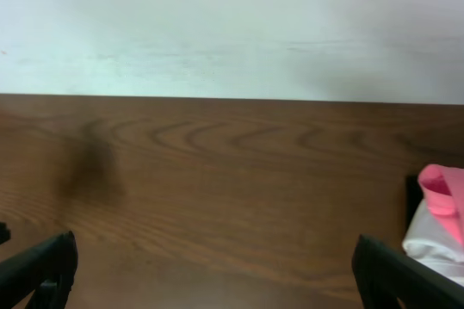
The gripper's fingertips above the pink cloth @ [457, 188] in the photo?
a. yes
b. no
b. no
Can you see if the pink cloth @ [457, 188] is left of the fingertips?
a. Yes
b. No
b. No
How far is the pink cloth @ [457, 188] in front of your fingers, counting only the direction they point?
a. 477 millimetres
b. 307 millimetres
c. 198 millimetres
c. 198 millimetres
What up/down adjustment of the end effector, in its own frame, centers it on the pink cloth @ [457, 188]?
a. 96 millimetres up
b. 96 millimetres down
b. 96 millimetres down
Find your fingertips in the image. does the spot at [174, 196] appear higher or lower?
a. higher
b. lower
a. higher
